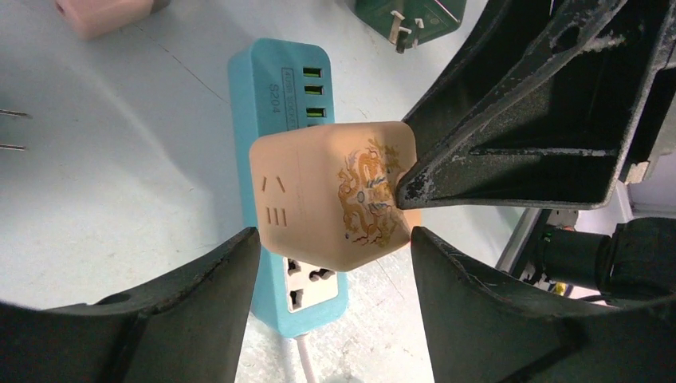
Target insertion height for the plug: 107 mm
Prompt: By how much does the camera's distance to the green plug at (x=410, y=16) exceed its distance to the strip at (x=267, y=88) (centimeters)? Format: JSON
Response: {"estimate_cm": 5.1}

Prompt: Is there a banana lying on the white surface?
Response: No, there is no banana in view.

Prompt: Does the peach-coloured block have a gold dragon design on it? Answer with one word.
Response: Yes

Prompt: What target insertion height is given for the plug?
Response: 107 mm

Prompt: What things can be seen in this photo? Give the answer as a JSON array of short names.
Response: ["blue power strip", "peach block with gold dragon design", "green plug", "pink object", "metal prongs", "black gripper fingers", "white surface"]

